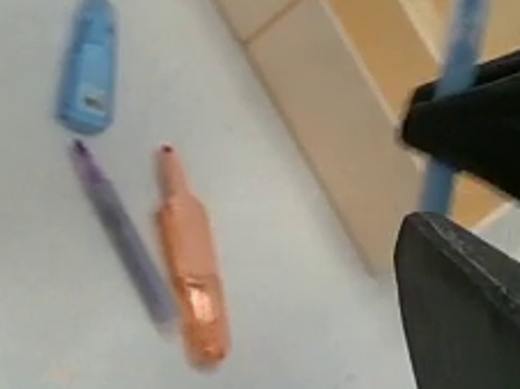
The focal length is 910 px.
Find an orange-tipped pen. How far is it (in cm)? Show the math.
Pixel: (182, 217)
Endpoints: (169, 148), (212, 367)
Span in pixels = sqrt((212 - 169)^2 + (367 - 148)^2) = 223 px
True span: about 11.8 cm
Depth = focal length * true span / span in pixels = 910 * 11.8 / 223 = 48.2 cm
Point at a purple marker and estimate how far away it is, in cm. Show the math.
Pixel: (153, 286)
Endpoints: (74, 141), (172, 324)
Span in pixels = sqrt((172 - 74)^2 + (324 - 141)^2) = 208 px
True span: about 10.4 cm
Depth = focal length * true span / span in pixels = 910 * 10.4 / 208 = 45.5 cm
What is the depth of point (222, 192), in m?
0.510
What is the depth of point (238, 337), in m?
0.472
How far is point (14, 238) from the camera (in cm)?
42.4
